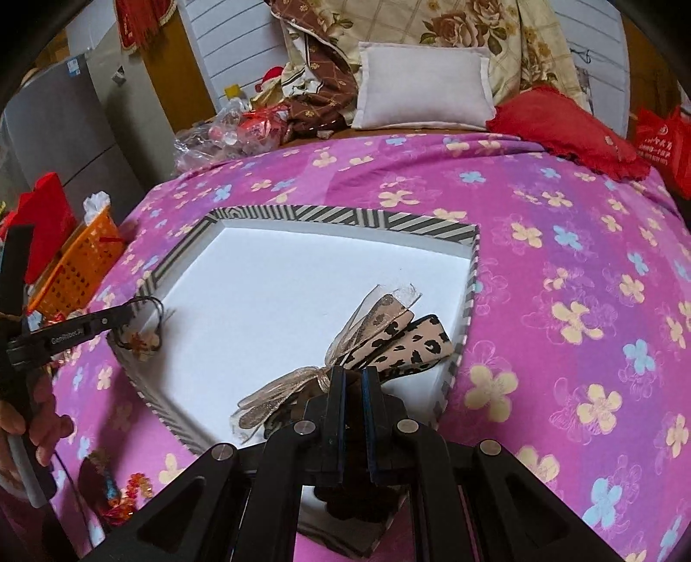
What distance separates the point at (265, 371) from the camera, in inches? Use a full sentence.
The distance from the camera to the point at (265, 371) is 7.4 in.
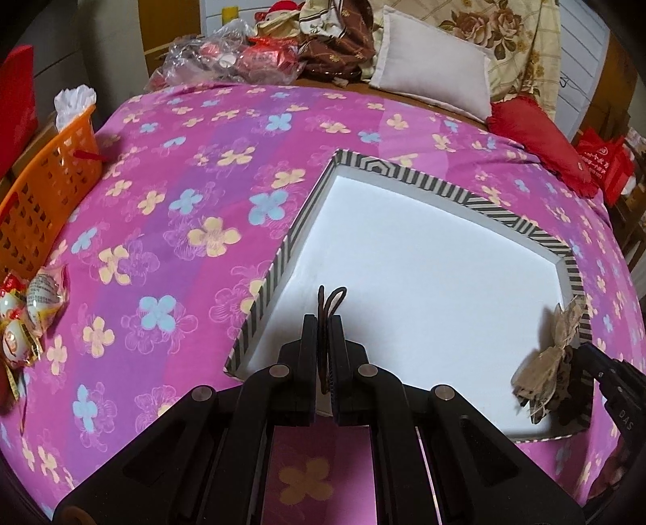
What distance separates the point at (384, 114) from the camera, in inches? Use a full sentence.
The distance from the camera to the point at (384, 114) is 15.0 in.
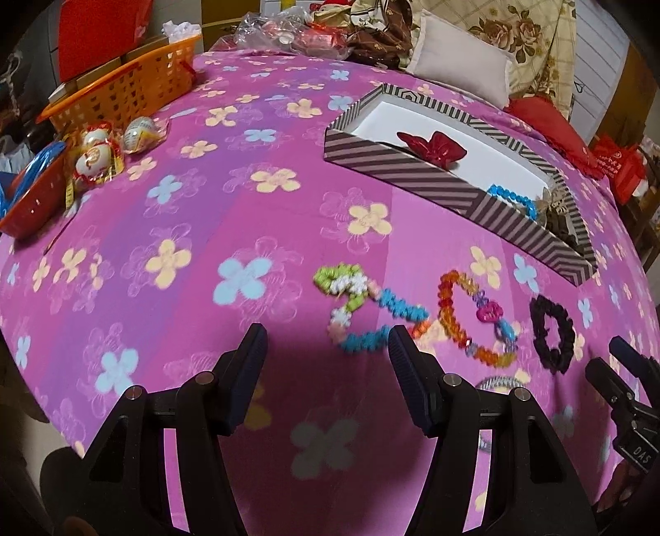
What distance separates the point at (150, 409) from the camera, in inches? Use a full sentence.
The distance from the camera to the point at (150, 409) is 2.4 in.
